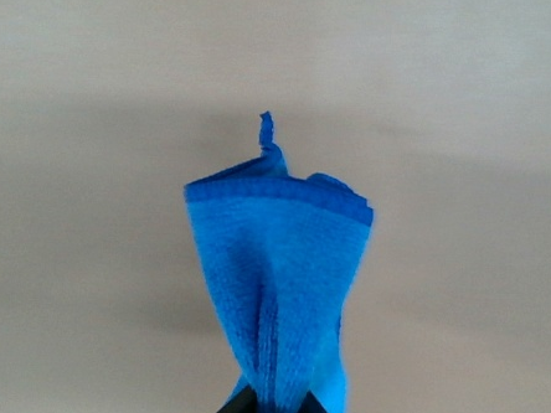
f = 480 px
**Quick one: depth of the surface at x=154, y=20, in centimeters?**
roughly 37.2 centimeters

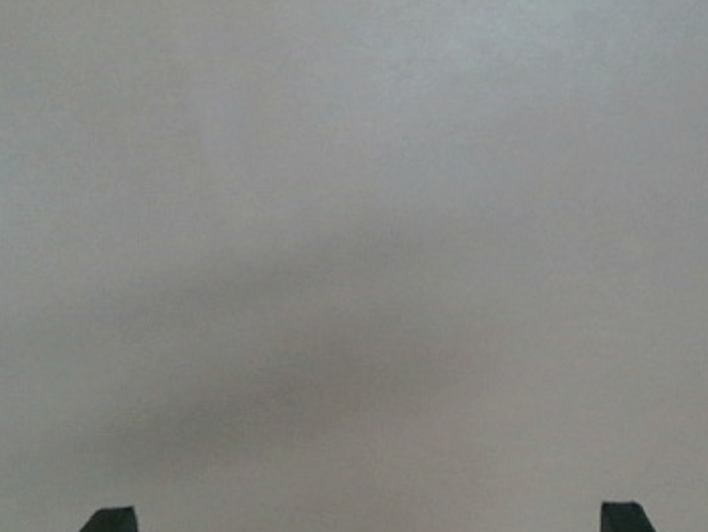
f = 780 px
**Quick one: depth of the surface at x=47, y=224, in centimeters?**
roughly 61.7 centimeters

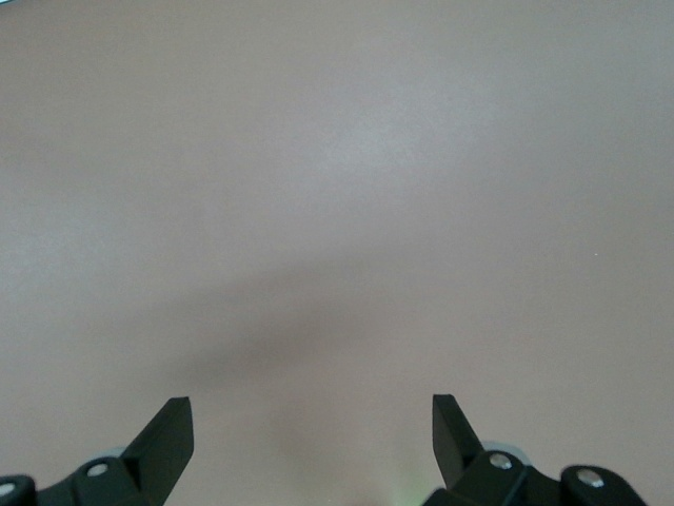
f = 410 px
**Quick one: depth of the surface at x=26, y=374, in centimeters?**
roughly 65.7 centimeters

